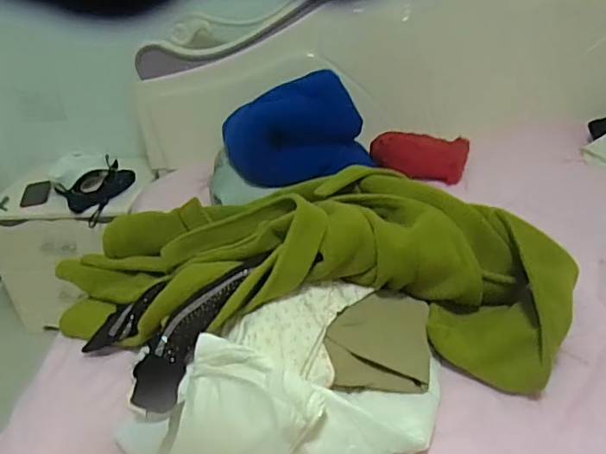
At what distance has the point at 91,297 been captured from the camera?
1.039m

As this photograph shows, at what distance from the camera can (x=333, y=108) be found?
1.256 m

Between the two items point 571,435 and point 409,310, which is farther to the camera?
point 409,310

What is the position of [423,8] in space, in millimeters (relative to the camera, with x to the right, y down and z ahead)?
(374, -679, 1650)

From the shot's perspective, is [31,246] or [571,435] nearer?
[571,435]

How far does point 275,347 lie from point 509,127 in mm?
1372

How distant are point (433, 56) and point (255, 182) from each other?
2.652 ft

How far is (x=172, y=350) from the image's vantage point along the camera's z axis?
2.327 ft

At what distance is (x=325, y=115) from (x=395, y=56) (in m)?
0.580

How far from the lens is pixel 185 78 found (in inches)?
64.63

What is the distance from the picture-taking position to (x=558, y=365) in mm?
753

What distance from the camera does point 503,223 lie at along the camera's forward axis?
80.8 centimetres

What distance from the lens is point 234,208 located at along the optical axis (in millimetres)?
1042

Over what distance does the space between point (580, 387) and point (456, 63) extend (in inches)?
49.19

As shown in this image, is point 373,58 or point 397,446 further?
point 373,58

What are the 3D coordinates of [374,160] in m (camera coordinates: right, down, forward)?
(0.183, -0.169, 1.364)

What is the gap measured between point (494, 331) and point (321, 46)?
3.846ft

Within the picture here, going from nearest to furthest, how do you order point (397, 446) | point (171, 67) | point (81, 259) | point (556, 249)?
point (397, 446)
point (556, 249)
point (81, 259)
point (171, 67)

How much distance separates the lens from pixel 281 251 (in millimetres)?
732

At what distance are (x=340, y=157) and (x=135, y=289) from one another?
1.837 ft

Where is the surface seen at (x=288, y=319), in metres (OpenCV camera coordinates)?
(-0.020, 0.127, 0.729)

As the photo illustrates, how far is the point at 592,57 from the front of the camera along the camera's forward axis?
63.19 inches

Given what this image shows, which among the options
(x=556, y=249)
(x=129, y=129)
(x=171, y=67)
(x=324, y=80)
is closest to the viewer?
(x=556, y=249)
